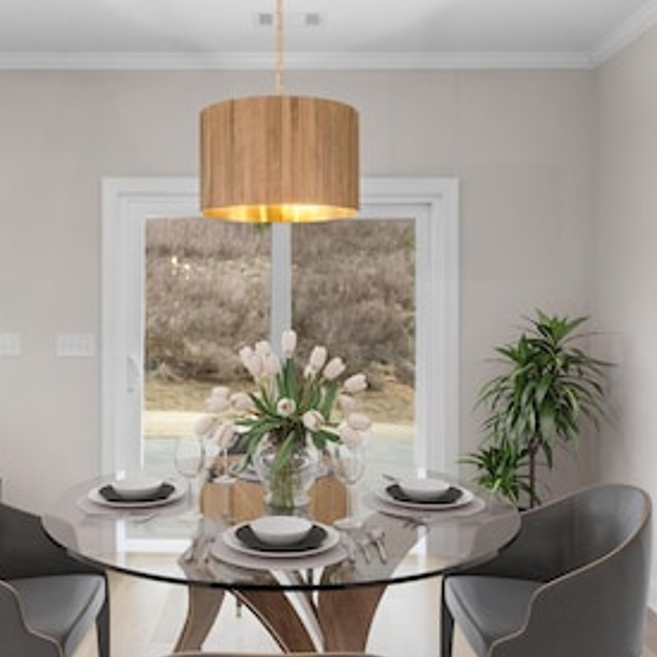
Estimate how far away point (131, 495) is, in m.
2.346
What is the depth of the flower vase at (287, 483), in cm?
225.8
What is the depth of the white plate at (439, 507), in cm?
233.0
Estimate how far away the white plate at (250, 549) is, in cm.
189.6
